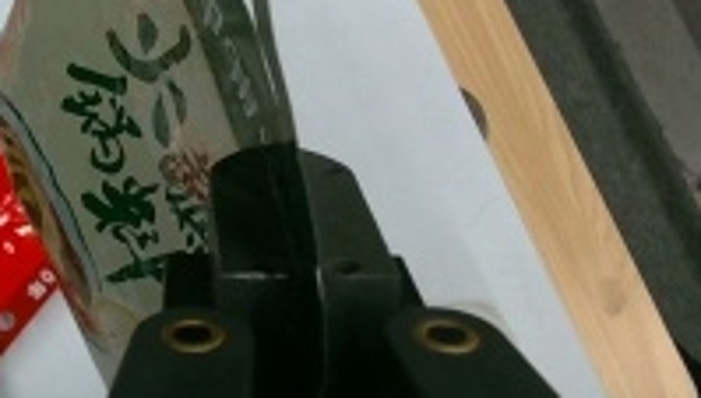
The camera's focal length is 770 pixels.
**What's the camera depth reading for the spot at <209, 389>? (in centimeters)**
6 centimetres

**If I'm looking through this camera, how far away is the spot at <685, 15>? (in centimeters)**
161 centimetres

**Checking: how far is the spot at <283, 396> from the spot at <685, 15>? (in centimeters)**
170 centimetres

